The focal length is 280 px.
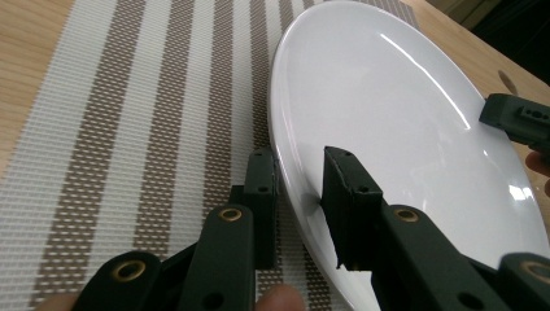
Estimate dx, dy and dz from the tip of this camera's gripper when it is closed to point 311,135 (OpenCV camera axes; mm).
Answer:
(8, -17, 23)

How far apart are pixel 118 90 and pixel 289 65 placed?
0.079 meters

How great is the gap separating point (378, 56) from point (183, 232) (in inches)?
6.84

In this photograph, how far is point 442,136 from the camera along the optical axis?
0.659 feet

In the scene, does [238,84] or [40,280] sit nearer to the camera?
[40,280]

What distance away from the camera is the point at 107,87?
109 mm

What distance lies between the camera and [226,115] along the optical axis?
13.2 centimetres

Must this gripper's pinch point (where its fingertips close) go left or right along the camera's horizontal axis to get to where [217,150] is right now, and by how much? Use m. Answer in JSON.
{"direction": "left", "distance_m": 0.035}

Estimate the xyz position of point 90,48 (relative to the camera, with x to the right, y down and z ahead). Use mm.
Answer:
(-74, -43, 112)

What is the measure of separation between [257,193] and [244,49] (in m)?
0.109

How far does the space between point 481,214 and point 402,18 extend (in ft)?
0.747

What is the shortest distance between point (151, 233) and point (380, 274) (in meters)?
0.074

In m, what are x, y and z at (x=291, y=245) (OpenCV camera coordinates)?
(0.007, 0.039, 0.121)

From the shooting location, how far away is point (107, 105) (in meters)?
0.106

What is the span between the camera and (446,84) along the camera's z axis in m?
0.217

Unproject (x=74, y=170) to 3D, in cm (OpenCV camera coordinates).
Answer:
(-6.6, 0.5, 9.2)

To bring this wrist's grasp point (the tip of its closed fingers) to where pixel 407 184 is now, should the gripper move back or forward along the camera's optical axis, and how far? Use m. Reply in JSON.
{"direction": "forward", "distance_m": 0.053}

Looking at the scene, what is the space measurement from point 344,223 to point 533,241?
0.181 m

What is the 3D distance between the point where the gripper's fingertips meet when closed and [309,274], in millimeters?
44

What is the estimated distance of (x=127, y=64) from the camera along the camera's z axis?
117mm

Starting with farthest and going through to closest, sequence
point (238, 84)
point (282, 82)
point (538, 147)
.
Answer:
point (538, 147)
point (238, 84)
point (282, 82)

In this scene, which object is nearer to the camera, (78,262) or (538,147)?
(78,262)

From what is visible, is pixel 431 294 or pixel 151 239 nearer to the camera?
pixel 431 294

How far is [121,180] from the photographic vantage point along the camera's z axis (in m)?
0.098

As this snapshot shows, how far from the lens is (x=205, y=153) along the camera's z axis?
119mm

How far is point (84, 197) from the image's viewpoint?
0.091 meters

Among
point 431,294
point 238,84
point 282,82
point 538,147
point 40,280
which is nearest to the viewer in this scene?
point 431,294
